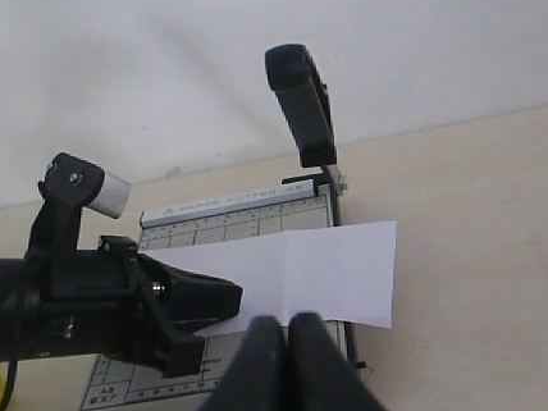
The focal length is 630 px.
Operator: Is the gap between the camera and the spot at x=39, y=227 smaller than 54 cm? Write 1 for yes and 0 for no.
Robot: 1
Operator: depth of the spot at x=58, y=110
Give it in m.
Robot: 0.687
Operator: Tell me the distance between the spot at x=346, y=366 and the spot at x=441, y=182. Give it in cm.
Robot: 51.4
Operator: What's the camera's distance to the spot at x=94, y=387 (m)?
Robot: 0.425
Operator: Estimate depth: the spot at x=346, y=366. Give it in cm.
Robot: 9.6
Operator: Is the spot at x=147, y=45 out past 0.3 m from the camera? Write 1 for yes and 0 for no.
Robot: 1
